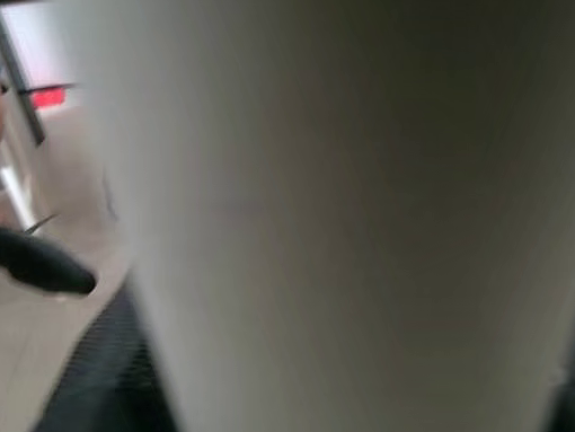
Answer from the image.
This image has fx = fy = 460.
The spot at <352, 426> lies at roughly 67 millimeters from the camera.
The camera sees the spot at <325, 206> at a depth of 51 millimeters.
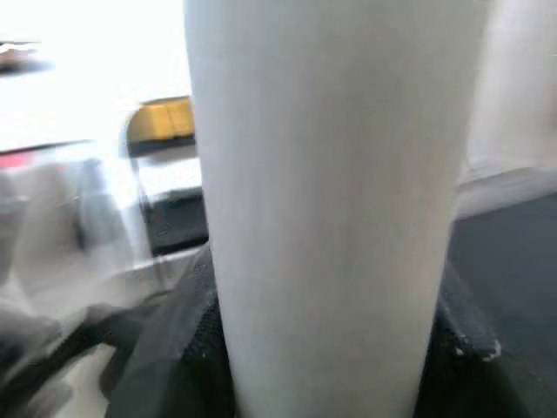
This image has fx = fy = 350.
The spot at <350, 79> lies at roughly 46 millimeters from the camera.
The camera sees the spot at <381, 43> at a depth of 44 millimeters.
